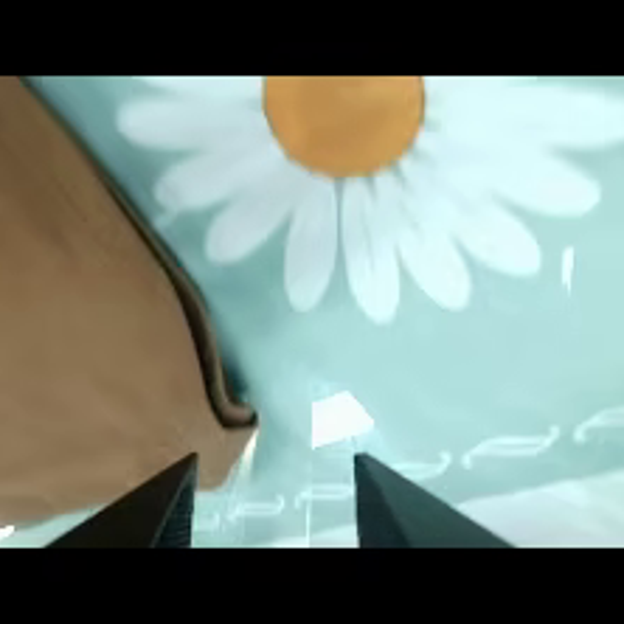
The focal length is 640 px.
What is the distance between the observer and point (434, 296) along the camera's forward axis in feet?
0.585

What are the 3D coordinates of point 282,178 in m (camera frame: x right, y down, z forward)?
(-0.008, -0.035, 0.169)

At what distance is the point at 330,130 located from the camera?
6.24 inches

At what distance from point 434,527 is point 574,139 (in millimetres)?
90

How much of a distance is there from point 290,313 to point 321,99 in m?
0.064

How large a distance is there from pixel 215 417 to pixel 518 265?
4.45 inches

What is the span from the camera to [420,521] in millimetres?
144

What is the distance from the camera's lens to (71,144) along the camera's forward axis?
0.175 m

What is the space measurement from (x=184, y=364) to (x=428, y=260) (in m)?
0.087

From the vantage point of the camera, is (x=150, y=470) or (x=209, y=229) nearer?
(x=209, y=229)

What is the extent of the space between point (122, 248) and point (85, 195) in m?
0.018

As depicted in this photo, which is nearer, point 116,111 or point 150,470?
point 116,111

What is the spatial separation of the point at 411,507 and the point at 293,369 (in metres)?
0.068

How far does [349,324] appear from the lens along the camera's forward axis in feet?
0.625

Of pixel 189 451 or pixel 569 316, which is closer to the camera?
pixel 569 316

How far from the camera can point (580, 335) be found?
0.174 meters

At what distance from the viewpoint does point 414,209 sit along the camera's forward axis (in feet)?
0.542

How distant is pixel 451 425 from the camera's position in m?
0.204

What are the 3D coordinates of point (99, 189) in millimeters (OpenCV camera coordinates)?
(-60, -35, 181)

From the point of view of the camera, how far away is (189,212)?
18.2 cm

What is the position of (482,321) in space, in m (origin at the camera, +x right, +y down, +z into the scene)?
(0.046, 0.003, 0.179)
